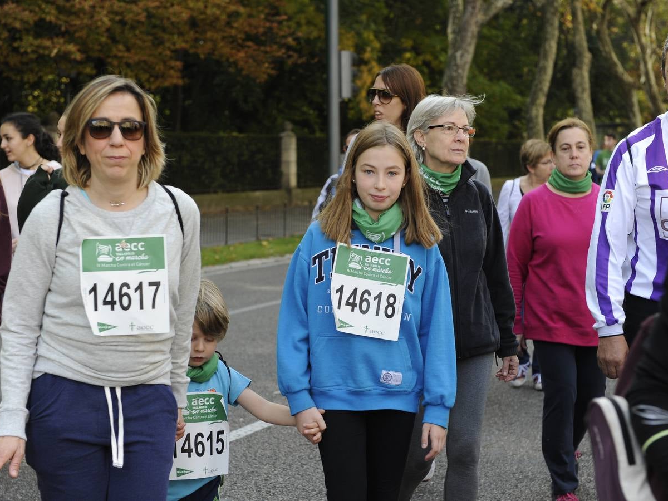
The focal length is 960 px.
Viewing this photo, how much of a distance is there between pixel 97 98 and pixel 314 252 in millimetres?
966

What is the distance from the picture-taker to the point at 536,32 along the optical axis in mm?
42677

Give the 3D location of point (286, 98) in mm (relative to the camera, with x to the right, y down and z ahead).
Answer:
(-1608, -5146, 32471)

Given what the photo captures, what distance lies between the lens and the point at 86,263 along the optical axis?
2872 mm

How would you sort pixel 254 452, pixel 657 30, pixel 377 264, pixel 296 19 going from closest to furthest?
pixel 377 264
pixel 254 452
pixel 296 19
pixel 657 30

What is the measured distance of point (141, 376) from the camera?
290 cm

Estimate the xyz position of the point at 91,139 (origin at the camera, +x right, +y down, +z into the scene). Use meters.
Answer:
(-0.74, -0.34, 2.94)

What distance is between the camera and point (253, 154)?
29143 millimetres

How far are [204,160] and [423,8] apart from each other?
37.8 ft

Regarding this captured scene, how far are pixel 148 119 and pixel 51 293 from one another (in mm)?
629

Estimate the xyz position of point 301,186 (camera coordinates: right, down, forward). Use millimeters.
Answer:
(-1033, -2058, 31017)

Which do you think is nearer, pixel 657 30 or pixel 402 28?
pixel 402 28

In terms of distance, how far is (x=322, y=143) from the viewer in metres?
31.6

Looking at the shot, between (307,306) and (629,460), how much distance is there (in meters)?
1.64

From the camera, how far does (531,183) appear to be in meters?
7.86

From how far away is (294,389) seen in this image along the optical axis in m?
3.36

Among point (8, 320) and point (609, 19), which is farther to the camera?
point (609, 19)

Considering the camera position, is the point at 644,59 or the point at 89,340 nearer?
the point at 89,340

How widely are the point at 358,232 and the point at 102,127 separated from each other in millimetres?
1043

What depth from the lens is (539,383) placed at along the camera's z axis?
7.77 m

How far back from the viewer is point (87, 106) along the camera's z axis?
295 cm

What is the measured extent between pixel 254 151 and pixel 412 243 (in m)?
25.9

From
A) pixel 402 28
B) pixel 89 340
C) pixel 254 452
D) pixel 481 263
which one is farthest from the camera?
pixel 402 28
